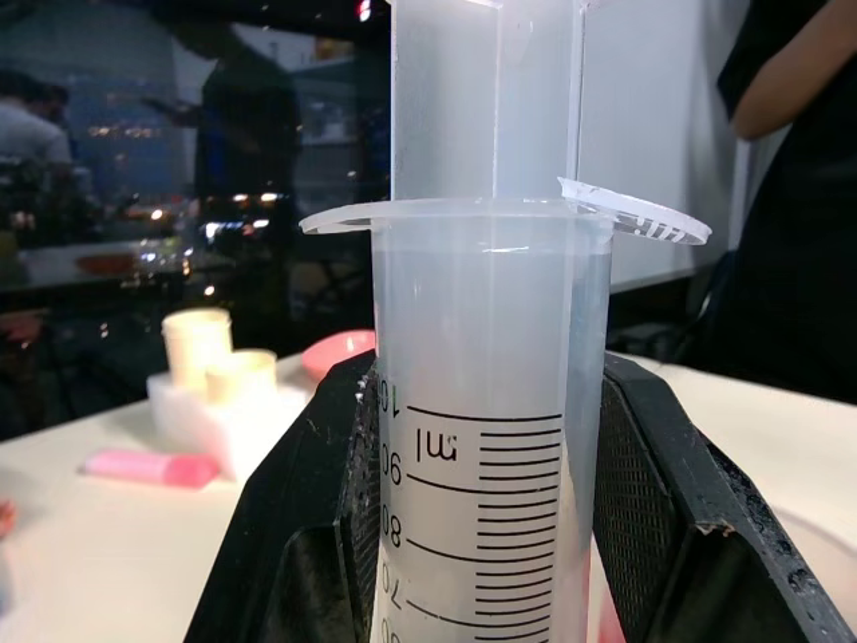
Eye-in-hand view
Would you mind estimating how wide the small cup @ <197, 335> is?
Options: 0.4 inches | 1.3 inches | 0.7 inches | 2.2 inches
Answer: 2.2 inches
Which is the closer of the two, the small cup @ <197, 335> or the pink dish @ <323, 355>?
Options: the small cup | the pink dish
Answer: the small cup
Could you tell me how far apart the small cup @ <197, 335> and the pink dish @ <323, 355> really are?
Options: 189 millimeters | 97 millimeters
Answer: 189 millimeters
